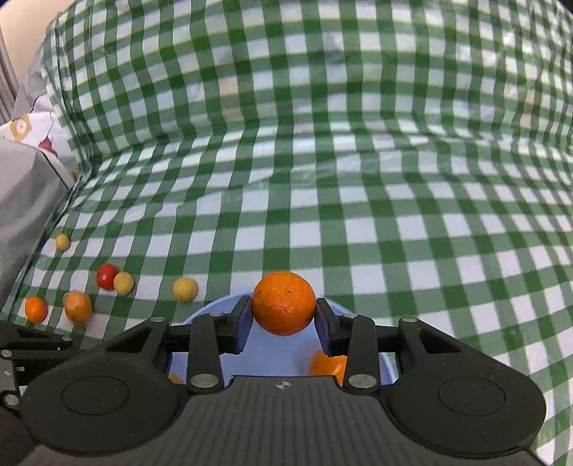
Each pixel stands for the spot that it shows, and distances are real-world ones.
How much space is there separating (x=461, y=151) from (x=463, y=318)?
0.272m

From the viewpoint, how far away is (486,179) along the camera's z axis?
319 millimetres

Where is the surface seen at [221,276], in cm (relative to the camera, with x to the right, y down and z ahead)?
(-6.8, 3.8, 28.1)

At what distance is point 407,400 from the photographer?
48mm

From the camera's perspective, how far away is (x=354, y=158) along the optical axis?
356mm

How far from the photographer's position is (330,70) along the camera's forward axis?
37.8 cm

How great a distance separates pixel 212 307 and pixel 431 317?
20.7cm

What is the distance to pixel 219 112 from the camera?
0.433m

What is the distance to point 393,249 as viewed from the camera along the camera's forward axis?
272mm

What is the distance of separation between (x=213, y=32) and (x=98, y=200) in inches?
13.86

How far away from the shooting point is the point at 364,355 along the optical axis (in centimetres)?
6.9

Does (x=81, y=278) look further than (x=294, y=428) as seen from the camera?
Yes

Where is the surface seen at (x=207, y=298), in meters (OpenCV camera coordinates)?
(-0.081, 0.060, 0.269)

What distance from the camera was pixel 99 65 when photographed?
0.342m

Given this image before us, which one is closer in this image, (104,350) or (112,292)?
(104,350)

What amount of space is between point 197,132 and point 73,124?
11.24 inches

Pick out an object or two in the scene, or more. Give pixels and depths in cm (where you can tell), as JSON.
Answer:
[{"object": "round orange", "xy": [283, 303], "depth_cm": 13.1}, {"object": "bowl", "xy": [211, 310]}]

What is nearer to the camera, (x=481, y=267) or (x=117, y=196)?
(x=481, y=267)
